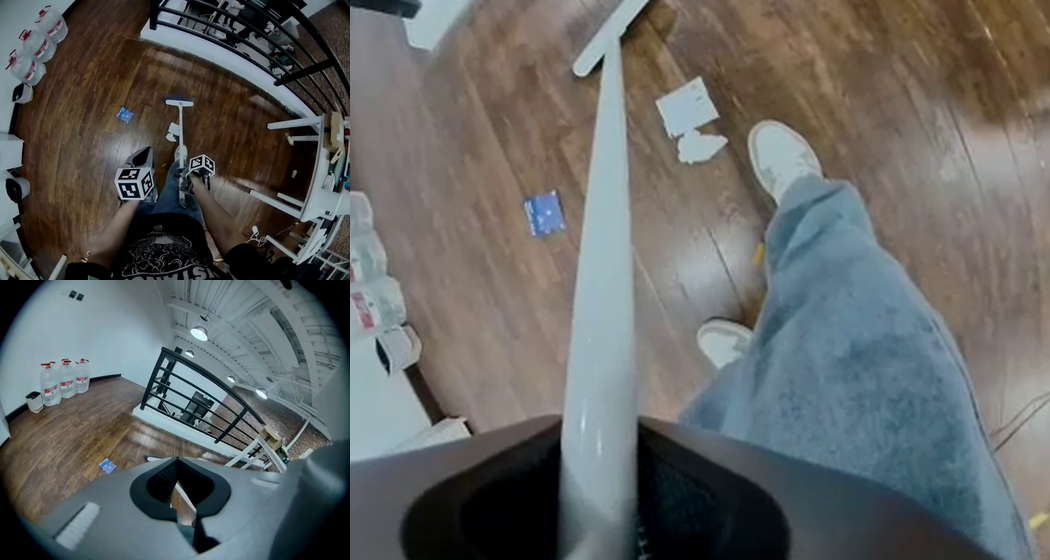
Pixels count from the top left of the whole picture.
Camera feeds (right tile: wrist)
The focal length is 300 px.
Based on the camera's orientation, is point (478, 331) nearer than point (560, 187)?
No

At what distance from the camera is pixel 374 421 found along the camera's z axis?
2.854 ft

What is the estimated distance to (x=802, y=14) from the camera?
447 mm

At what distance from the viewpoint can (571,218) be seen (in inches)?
26.37

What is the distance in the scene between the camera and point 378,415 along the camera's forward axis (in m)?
0.899

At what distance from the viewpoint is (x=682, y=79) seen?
1.726 feet

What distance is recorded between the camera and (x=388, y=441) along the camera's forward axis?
905 millimetres

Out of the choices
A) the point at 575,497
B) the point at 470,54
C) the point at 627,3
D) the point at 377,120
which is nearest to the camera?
the point at 575,497

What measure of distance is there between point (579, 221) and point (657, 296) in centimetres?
25.9

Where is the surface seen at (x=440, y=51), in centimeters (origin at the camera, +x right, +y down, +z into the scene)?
(-80.8, -79.1, 59.0)

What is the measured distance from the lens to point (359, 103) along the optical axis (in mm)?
750

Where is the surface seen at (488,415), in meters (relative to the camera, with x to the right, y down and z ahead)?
(-0.918, 0.644, 1.067)

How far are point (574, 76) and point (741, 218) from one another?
496 millimetres

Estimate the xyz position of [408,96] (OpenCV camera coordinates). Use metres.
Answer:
(-1.065, -0.728, 0.672)

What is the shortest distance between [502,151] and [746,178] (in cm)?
64.9

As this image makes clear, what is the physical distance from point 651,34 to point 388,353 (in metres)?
1.690

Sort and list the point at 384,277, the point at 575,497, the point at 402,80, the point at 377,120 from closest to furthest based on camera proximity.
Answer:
the point at 575,497 → the point at 402,80 → the point at 377,120 → the point at 384,277

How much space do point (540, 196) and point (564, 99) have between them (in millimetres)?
254

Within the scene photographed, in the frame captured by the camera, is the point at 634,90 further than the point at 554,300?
No

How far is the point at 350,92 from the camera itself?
2.457 feet

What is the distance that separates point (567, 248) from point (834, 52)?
27.80 inches

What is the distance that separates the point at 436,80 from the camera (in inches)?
24.76

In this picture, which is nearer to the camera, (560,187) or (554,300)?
(560,187)
